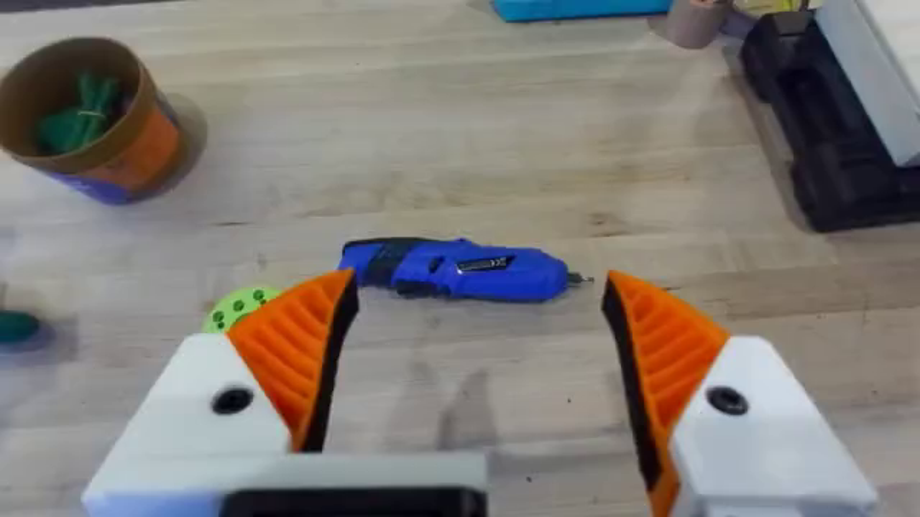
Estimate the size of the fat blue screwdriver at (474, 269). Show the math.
Physical size ≈ 21.9 cm
Edge pixels: (339, 263), (579, 274)
Size in pixels = √((579 − 339)² + (274 − 263)²) = 240 px
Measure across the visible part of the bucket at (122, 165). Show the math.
Physical size ≈ 13.9 cm
Edge pixels: (62, 180), (127, 48)
Size in pixels = √((127 − 62)² + (180 − 48)²) = 147 px
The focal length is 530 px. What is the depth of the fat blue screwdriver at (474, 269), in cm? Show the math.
Depth = focal length × physical size / size in pixels = 530 × 21.9 / 240 = 48.4 cm
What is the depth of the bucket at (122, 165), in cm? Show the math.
Depth = focal length × physical size / size in pixels = 530 × 13.9 / 147 = 50.1 cm
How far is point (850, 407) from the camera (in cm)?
44.7
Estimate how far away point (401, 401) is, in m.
0.459
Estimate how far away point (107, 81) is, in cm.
52.5
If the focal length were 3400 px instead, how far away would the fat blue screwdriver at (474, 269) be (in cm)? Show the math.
Depth = focal length × physical size / size in pixels = 3400 × 21.9 / 240 = 310.2 cm
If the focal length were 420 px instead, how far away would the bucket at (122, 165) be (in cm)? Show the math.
Depth = focal length × physical size / size in pixels = 420 × 13.9 / 147 = 39.7 cm
